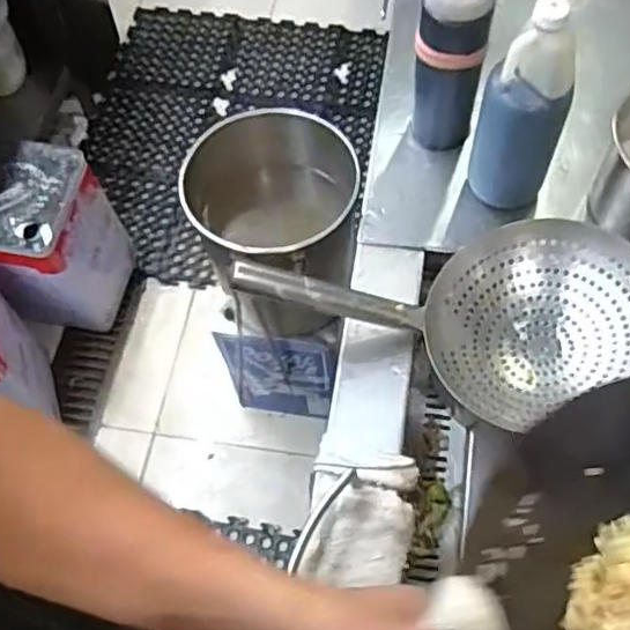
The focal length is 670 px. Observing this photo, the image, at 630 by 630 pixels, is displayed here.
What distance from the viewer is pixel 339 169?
1156 millimetres

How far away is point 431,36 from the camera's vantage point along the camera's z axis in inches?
28.85

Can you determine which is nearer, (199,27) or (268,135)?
(268,135)

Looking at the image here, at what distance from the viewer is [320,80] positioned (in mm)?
2014

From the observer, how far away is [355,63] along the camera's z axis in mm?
2021

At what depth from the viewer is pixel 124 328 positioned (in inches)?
65.10

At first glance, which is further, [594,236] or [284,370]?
[284,370]

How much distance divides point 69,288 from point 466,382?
113.5 cm

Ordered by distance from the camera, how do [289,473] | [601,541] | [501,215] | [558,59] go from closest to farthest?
[601,541] → [558,59] → [501,215] → [289,473]

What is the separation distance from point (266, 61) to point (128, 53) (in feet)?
1.352

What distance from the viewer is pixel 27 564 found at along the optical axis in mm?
354

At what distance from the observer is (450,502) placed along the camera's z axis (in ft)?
2.238

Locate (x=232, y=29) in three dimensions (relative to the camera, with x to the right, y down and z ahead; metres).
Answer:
(-0.240, -0.846, 2.133)

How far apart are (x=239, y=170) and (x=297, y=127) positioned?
132 mm

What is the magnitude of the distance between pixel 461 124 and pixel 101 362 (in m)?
1.101

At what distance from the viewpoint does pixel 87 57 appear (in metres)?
1.886

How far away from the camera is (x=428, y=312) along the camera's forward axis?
2.341 feet

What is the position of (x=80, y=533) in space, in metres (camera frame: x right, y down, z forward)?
(-0.123, 0.115, 0.350)

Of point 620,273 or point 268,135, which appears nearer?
point 620,273

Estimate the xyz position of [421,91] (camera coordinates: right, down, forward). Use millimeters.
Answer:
(131, -269, 843)

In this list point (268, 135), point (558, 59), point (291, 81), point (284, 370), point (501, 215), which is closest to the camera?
point (558, 59)

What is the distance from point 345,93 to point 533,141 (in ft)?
4.443

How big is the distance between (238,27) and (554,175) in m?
1.580
